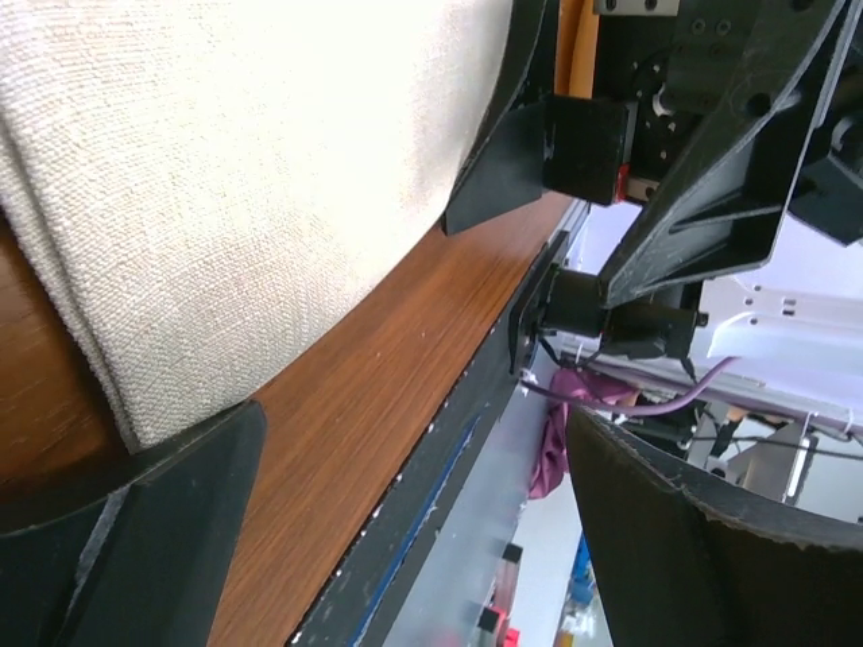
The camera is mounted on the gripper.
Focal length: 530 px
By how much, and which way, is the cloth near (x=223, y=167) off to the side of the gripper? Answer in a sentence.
Compared with the fingertips, the cloth near (x=223, y=167) sits off to the side by 0.041 m to the left.
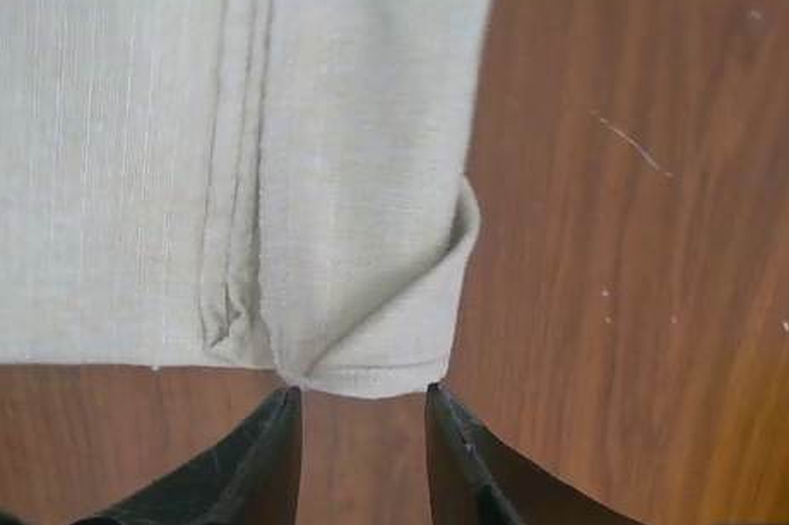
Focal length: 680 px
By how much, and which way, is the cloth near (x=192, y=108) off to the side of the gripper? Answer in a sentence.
Compared with the fingertips, the cloth near (x=192, y=108) sits off to the side by 0.054 m to the left.
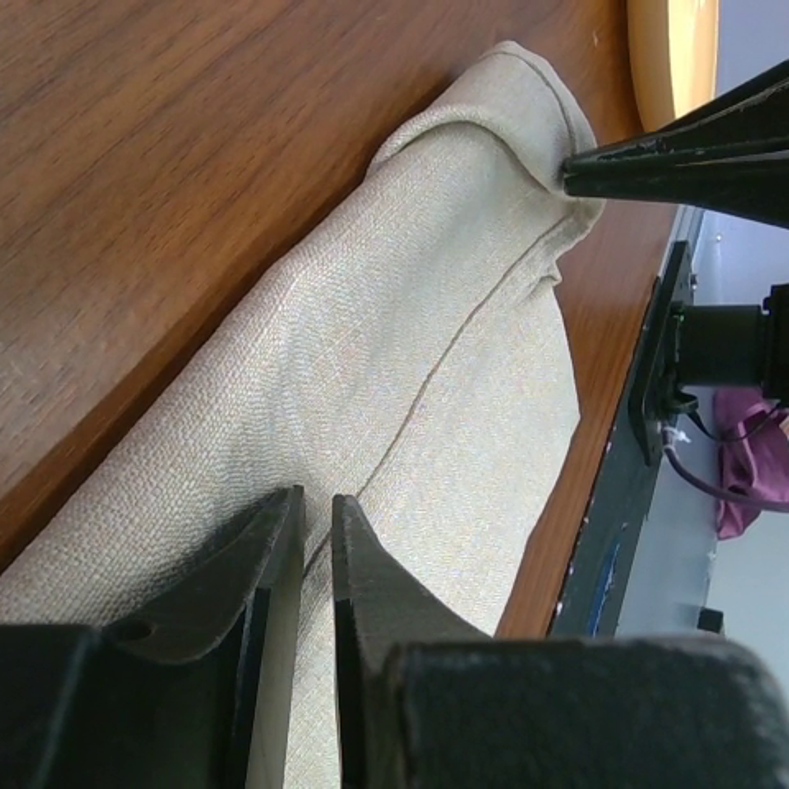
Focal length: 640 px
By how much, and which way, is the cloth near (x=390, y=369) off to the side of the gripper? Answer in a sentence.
Compared with the fingertips, the cloth near (x=390, y=369) sits off to the side by 0.019 m to the right.
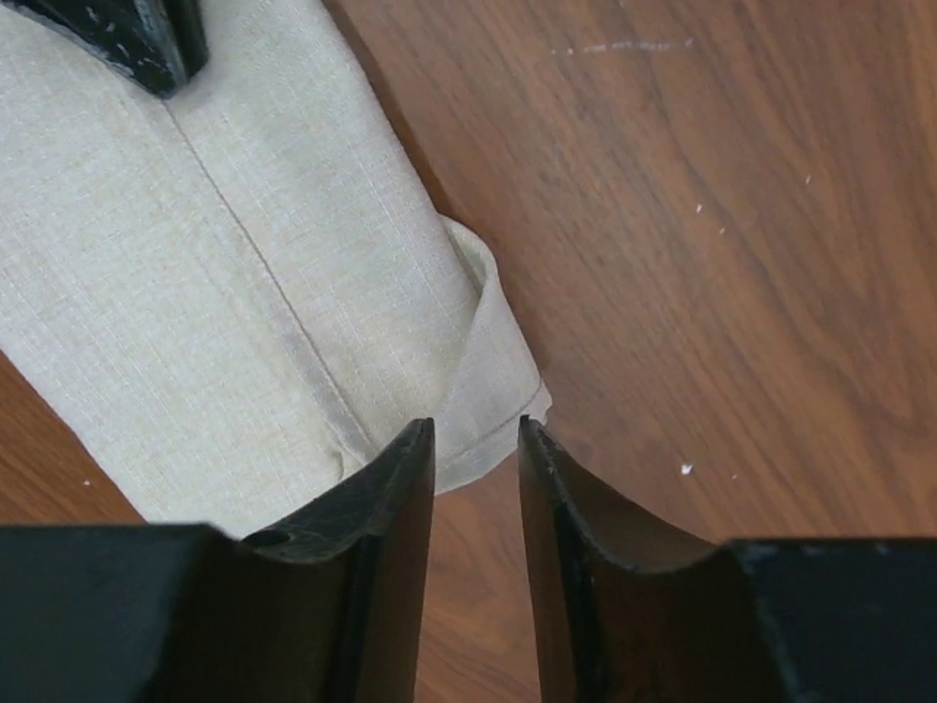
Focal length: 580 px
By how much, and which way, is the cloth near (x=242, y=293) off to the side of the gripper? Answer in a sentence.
Compared with the fingertips, the cloth near (x=242, y=293) sits off to the side by 0.085 m to the left.
